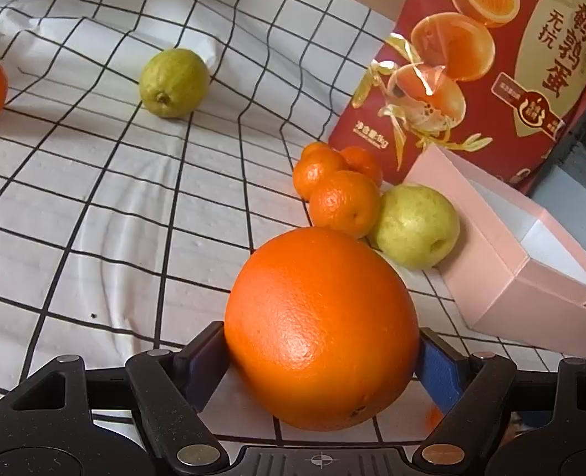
**Question:** nearer the camera? the spot at x=202, y=118 or the spot at x=64, y=290
**Answer:** the spot at x=64, y=290

**Question:** nearer the camera? the spot at x=211, y=357 or the spot at x=459, y=383
**Answer:** the spot at x=459, y=383

**Question:** nearer the camera? the spot at x=392, y=194 or the spot at x=97, y=241
**Answer:** the spot at x=97, y=241

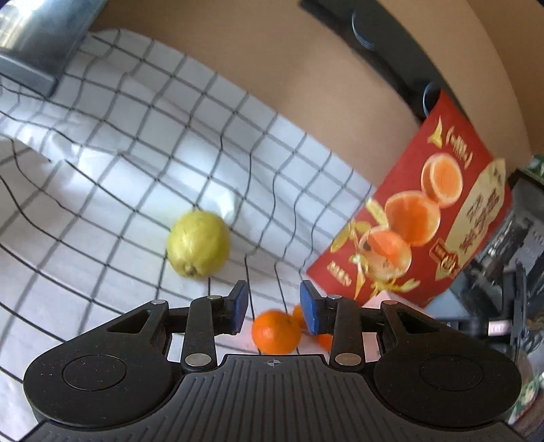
**Question:** nearer the camera? the spot at x=94, y=105 or the spot at x=397, y=177
**Answer:** the spot at x=94, y=105

**Question:** nearer the camera? the spot at x=287, y=260 or the spot at x=232, y=7
**Answer:** the spot at x=232, y=7

**Question:** nearer the camera? the spot at x=62, y=142 or the spot at x=309, y=82
**Answer:** the spot at x=62, y=142

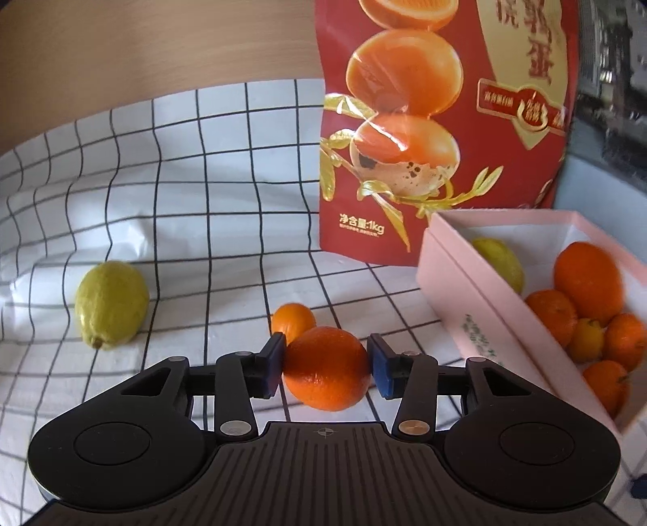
**Question:** nearer the camera? the spot at x=382, y=91 or the spot at x=103, y=389
**Answer:** the spot at x=103, y=389

**Question:** nearer the camera? the spot at x=296, y=296 or the spot at x=253, y=471
**Answer:** the spot at x=253, y=471

**Question:** nearer the camera? the spot at x=345, y=42 or the spot at x=127, y=179
**Answer:** the spot at x=345, y=42

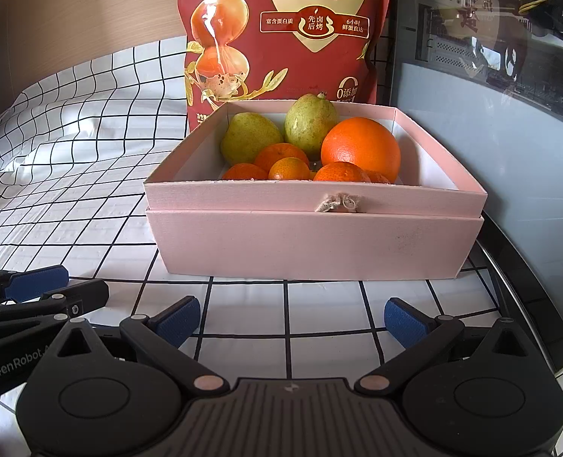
**Question:** nearer the camera? the spot at x=467, y=149 or the spot at x=300, y=55
**Answer:** the spot at x=467, y=149

**Question:** nearer the camera? the spot at x=523, y=289 or the spot at x=369, y=166
**Answer:** the spot at x=523, y=289

**Question:** nearer the camera? the spot at x=479, y=410 or the spot at x=352, y=342
**Answer:** the spot at x=479, y=410

